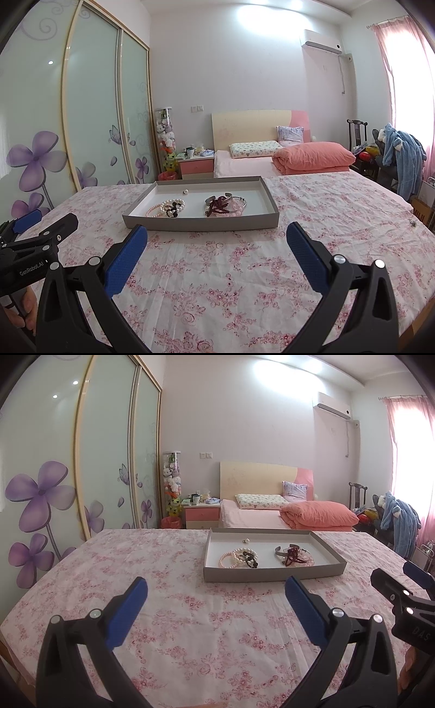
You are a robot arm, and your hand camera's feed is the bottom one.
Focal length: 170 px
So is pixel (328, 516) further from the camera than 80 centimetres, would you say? yep
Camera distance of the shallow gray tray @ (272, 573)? 0.299 metres
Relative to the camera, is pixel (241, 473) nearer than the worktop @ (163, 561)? nope
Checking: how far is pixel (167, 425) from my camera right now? 2.000 metres
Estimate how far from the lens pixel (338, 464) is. 2.248 metres
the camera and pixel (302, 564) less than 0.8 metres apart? yep
